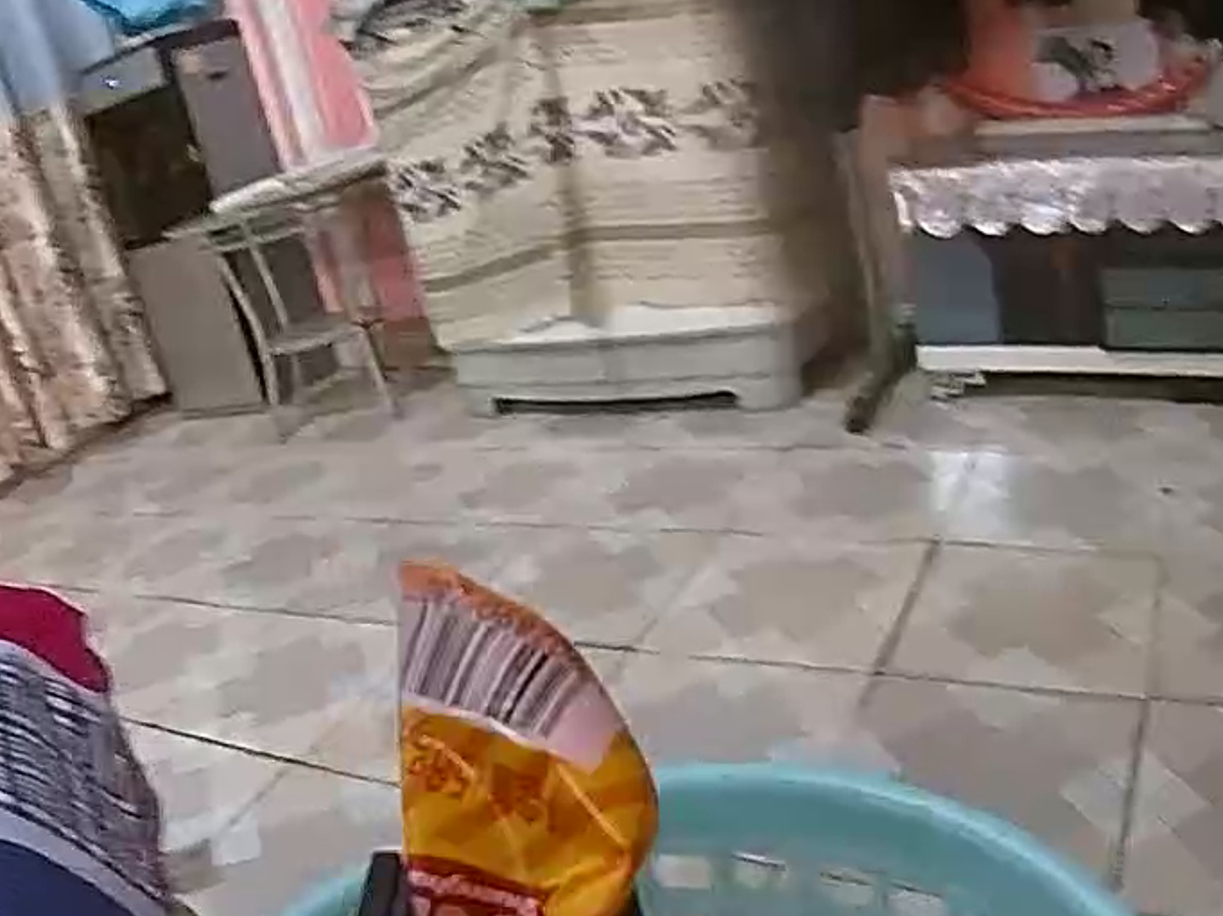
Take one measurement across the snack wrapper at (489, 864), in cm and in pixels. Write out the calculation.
Physical size ≈ 2.4 cm
Opposite edges: (406, 867), (642, 861)
Size in pixels = √((642 - 406)² + (867 - 861)²) = 236 px
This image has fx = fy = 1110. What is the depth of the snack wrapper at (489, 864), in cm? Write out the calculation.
Distance from the camera = focal length × physical size / size in pixels = 1110 × 2.4 / 236 = 11.3 cm
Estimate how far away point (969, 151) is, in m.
1.633
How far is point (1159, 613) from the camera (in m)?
1.091
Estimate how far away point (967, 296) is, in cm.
168.5
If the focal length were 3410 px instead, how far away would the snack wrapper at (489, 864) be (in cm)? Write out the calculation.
Distance from the camera = focal length × physical size / size in pixels = 3410 × 2.4 / 236 = 34.7 cm
